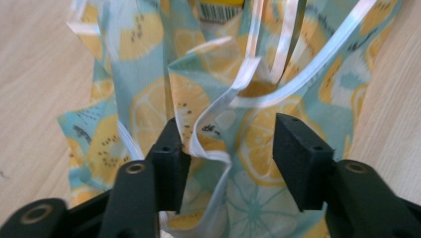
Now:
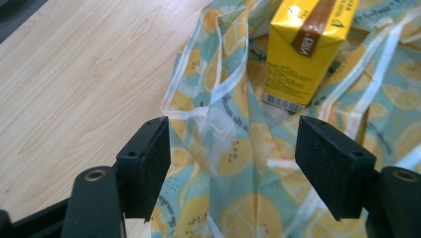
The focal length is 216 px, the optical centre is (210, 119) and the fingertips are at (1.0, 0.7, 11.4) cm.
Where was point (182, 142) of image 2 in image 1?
[99, 62]
